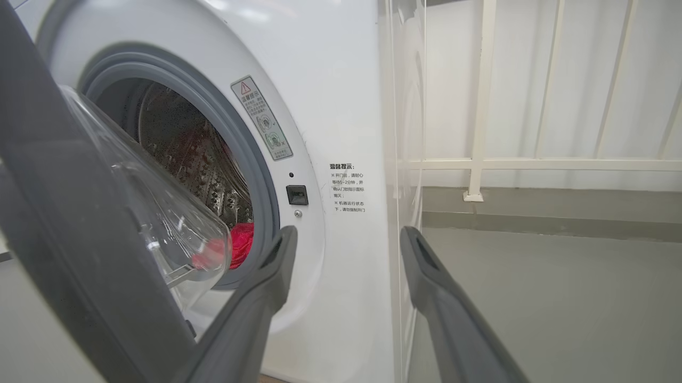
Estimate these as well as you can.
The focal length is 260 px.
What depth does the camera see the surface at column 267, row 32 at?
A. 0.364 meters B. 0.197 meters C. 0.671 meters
B.
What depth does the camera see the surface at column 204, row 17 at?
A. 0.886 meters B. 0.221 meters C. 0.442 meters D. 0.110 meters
B.
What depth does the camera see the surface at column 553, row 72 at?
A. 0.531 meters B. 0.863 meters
B.
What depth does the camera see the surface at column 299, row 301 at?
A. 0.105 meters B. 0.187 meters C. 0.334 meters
C.
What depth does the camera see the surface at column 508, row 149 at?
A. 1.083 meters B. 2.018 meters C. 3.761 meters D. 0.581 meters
A.
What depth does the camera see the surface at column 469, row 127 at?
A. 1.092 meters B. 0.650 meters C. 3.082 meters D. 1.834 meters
A.
